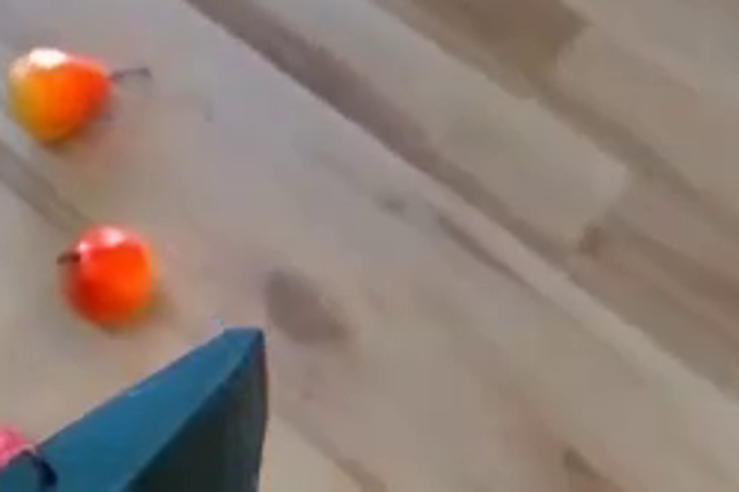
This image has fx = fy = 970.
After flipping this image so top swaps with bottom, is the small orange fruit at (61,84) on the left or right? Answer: left
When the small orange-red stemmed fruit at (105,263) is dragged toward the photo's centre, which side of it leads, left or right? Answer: right
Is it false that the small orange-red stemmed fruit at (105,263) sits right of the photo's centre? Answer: yes
